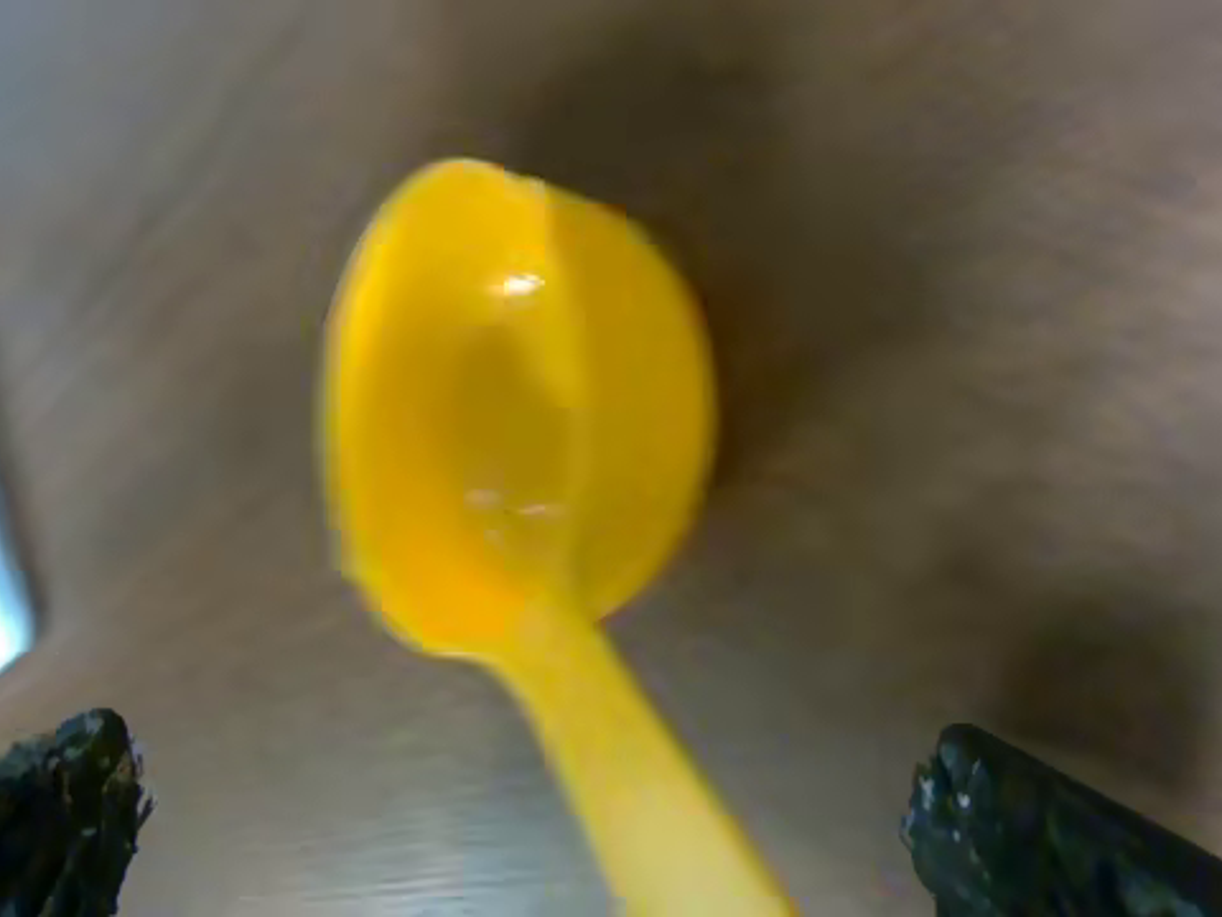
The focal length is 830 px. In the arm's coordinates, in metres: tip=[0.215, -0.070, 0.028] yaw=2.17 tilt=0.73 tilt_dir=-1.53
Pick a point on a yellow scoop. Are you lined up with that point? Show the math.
Yellow scoop: pixel (520, 390)
Spot straight below the gripper: (700, 669)
Gap right in the image ≈ -0.024 m
Gap up in the image ≈ 0.042 m
Image right, in the arm's axes = (cos(yaw), sin(yaw)) = (cos(2.17), sin(2.17)) = (-0.564, 0.826)
Image up, in the arm's axes = (-sin(yaw), cos(yaw)) = (-0.826, -0.564)
Move = gap right * image right + gap up * image up = -0.024 * (-0.564, 0.826) + 0.042 * (-0.826, -0.564) = (-0.021, -0.044) m
Target = tip + move = (0.215, -0.070) + (-0.021, -0.044) = (0.194, -0.114) m
Distance to move = sqrt((-0.021)^2 + (-0.044)^2) = 0.049 m
Lined up (within 0.02 m)? 0.049 >= 0.02, so no
